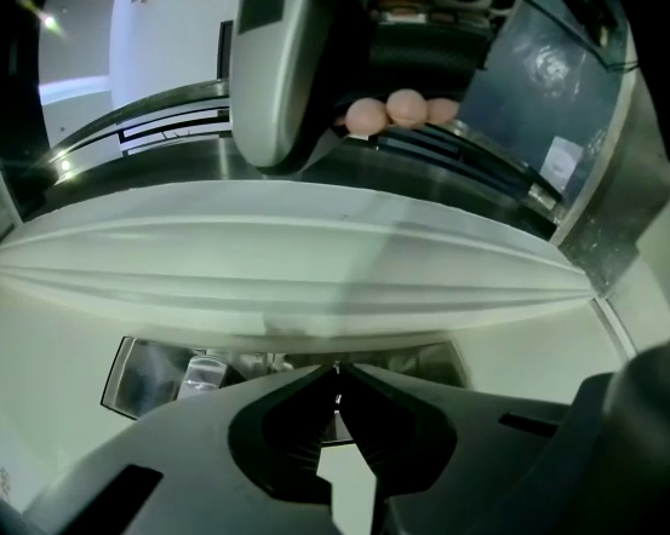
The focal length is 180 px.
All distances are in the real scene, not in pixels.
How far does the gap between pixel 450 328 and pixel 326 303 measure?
0.140 meters

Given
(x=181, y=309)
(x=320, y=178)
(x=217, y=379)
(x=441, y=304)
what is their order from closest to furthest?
1. (x=217, y=379)
2. (x=181, y=309)
3. (x=441, y=304)
4. (x=320, y=178)

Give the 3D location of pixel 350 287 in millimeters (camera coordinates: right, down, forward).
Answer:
(13, 17, 152)

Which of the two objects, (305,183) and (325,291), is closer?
(325,291)

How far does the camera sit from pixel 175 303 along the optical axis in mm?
116

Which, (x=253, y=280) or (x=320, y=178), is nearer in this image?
(x=253, y=280)

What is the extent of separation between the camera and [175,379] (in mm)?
93

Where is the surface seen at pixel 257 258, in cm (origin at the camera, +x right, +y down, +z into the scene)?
(-6.7, -0.8, 15.0)

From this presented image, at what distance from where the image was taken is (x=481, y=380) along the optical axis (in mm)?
139

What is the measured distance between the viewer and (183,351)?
0.109 m

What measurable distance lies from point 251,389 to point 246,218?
0.155 metres

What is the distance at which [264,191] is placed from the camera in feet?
0.953

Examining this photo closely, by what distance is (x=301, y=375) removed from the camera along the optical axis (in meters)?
0.087

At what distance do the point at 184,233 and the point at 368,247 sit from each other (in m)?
0.186

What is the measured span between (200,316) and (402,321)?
0.169m

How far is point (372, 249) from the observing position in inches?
6.98

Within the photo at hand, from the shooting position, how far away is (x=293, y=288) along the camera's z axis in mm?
142

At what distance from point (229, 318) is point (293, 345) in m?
0.055

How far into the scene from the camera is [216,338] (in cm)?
12.7

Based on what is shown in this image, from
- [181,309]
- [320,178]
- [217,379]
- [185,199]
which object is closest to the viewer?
[217,379]

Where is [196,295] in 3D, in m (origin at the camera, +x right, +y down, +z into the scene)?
(-0.110, 0.022, 0.123)

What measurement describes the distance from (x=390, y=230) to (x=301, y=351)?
0.153m

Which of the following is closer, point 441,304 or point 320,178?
point 441,304
